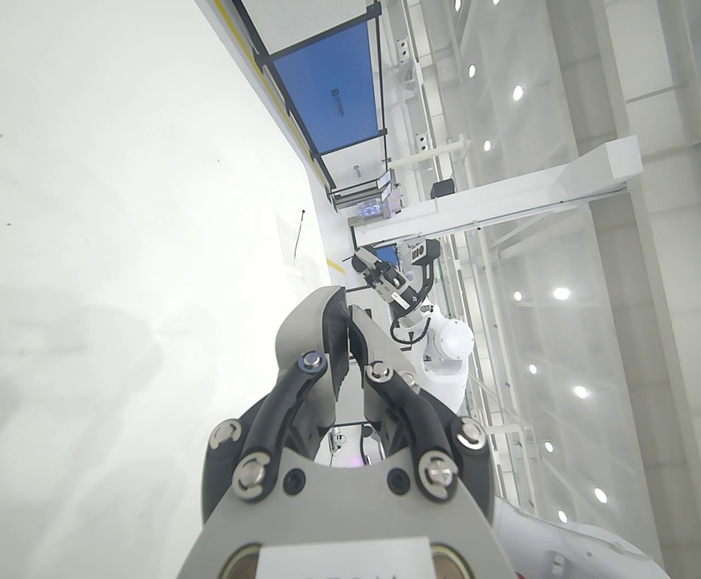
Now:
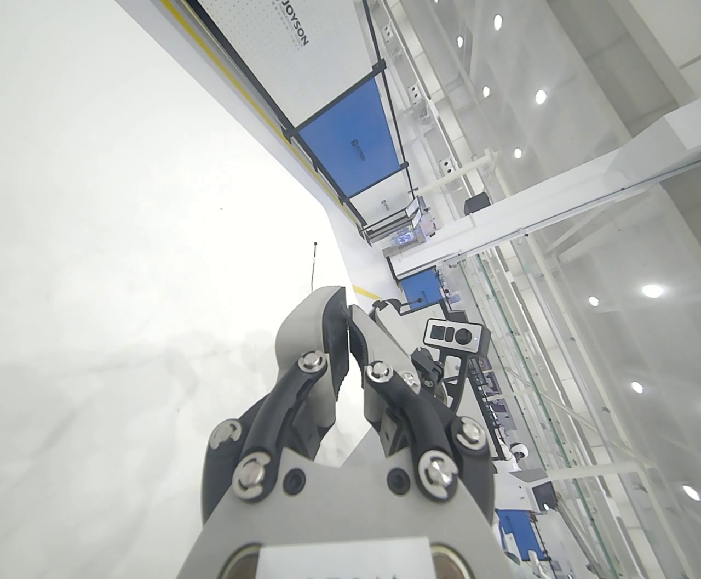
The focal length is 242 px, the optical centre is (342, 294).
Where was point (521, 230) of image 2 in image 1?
[475, 223]
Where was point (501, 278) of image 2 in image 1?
[450, 265]
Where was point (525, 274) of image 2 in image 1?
[470, 265]
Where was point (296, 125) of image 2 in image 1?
[271, 52]
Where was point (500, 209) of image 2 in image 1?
[462, 199]
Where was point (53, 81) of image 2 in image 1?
out of view
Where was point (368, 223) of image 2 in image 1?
[337, 187]
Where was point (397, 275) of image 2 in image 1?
[359, 247]
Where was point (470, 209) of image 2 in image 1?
[436, 193]
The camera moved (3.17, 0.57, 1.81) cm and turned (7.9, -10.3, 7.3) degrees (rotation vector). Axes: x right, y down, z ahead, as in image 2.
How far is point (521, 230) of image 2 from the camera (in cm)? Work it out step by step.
Match in image 1: (475, 223)
Lens distortion: small
With the camera's turn undone = (475, 223) rotated by (-7.9, 10.3, -7.3) degrees = (522, 231)
Parallax in x = 522 − 521 = 1 px, too small to triangulate
Estimated depth ≈ 267.5 cm
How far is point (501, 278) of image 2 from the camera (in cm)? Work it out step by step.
Match in image 1: (450, 265)
Lens distortion: small
With the camera's turn undone = (450, 265) rotated by (-7.9, 10.3, -7.3) degrees = (503, 280)
Parallax in x = 503 − 501 = 2 px, too small to triangulate
Estimated depth ≈ 404.2 cm
